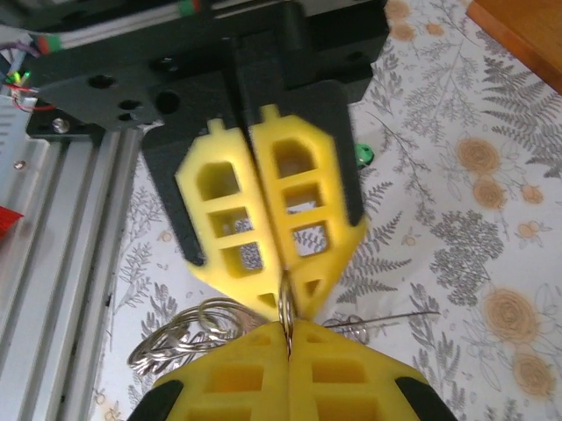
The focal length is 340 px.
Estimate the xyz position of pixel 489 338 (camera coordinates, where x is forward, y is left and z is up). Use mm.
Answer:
(255, -155, -96)

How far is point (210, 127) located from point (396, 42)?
1.228 ft

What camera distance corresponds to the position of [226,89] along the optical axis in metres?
0.089

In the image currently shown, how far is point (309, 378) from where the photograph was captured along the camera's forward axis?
2.51 inches

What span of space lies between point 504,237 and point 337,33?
264 millimetres

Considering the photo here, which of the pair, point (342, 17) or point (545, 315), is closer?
point (342, 17)

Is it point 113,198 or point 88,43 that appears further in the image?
point 113,198

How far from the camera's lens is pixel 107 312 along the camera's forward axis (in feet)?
0.883

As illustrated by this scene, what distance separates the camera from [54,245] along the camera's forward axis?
283 millimetres

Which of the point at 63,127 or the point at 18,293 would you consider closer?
the point at 18,293

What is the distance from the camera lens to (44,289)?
0.878 ft

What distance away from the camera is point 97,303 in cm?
26.7

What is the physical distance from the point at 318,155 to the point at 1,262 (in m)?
0.305

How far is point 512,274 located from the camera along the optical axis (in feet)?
0.905

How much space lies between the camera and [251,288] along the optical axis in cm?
9.8

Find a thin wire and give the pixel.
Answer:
[386, 318]

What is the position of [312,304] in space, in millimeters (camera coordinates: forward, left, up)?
(100, -8, -28)

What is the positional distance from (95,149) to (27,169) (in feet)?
0.198
